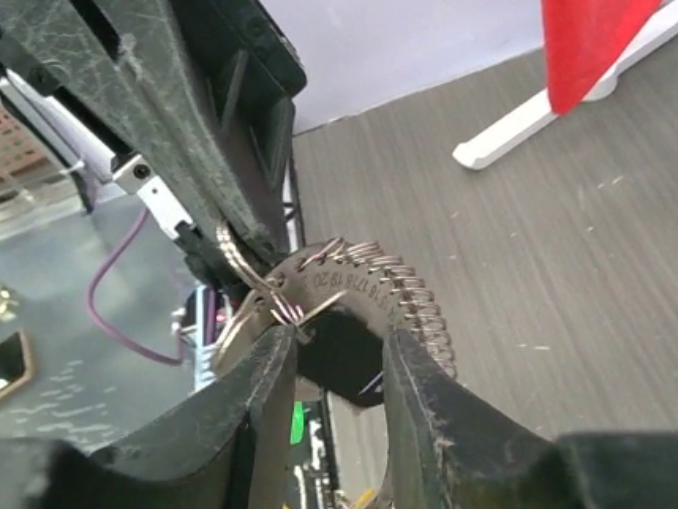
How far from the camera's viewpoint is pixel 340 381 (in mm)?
175

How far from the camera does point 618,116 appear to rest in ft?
2.203

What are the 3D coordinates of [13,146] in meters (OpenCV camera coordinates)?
(-0.460, -0.153, 0.880)

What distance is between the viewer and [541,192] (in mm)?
643

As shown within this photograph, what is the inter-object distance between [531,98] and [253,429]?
2.355ft

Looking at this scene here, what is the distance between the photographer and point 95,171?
2.905ft

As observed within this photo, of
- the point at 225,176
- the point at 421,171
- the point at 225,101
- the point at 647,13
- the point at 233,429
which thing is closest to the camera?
the point at 233,429

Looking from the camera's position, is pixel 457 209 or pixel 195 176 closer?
pixel 195 176

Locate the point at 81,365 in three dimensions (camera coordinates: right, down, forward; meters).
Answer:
(-0.292, 0.126, 0.702)

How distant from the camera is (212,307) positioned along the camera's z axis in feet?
2.277

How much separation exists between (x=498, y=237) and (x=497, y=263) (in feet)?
0.104

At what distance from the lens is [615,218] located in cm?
59.5

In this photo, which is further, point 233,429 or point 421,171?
point 421,171

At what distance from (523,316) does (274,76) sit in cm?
42.1

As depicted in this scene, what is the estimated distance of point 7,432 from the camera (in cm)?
67.9

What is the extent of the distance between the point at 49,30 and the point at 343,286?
0.335ft

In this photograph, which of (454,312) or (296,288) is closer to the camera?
(296,288)

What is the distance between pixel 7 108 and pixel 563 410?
72.7 centimetres

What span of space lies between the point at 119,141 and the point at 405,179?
52.7 centimetres

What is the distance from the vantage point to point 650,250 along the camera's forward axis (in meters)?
0.563

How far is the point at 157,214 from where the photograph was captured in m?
0.561

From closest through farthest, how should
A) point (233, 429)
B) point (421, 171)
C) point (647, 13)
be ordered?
1. point (233, 429)
2. point (647, 13)
3. point (421, 171)

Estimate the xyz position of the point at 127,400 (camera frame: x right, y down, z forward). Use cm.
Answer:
(-22.3, 15.4, 65.3)
